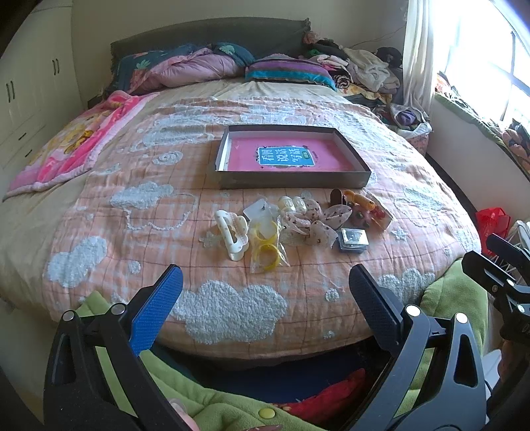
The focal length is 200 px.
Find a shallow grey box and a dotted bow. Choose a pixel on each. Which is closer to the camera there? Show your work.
Shallow grey box: pixel (356, 156), depth ≈ 42.5 cm
Dotted bow: pixel (315, 224), depth ≈ 28.4 cm
Comparison: 28.4 < 42.5
Closer to the camera: dotted bow
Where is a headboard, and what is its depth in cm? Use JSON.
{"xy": [265, 37], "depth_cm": 150.4}
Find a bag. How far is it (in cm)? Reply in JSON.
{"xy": [267, 247], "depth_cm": 27.9}
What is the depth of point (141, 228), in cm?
29.9
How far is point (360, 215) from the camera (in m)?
0.312
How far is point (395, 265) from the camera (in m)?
0.277
